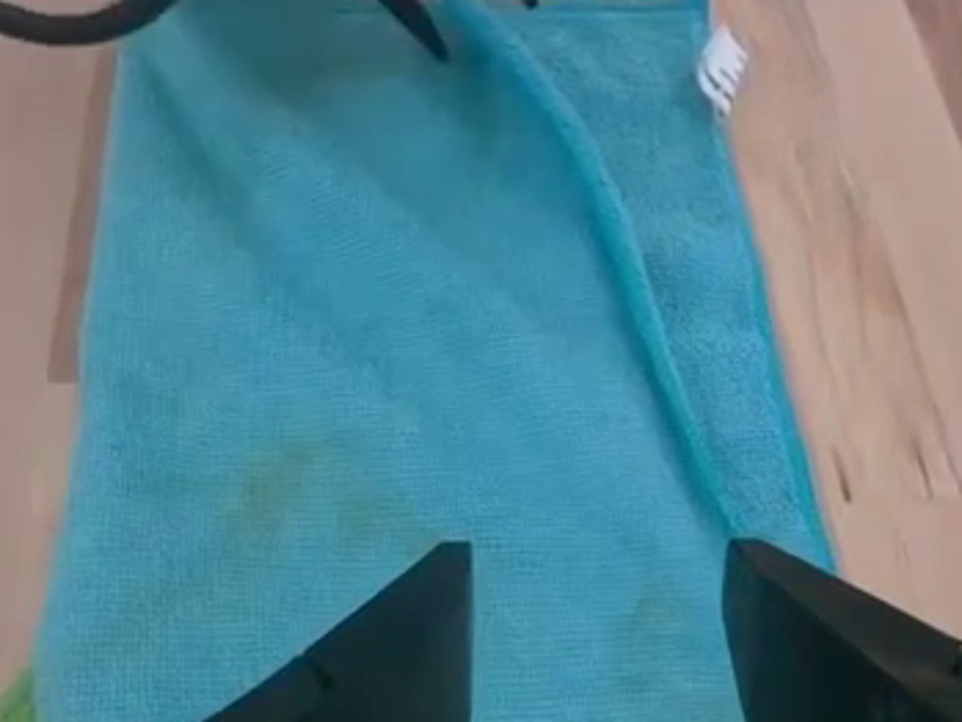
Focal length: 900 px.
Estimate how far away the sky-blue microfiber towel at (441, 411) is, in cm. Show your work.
Real size ≈ 20.9 cm
Endpoints: (83, 361), (803, 462)
Apparent size = √((803 - 83)² + (462 - 361)²) = 727 px
Distance = focal length · real size / apparent size = 900 · 20.9 / 727 = 25.9 cm
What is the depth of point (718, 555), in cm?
24.7
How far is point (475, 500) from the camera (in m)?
0.247
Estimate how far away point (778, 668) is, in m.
0.087
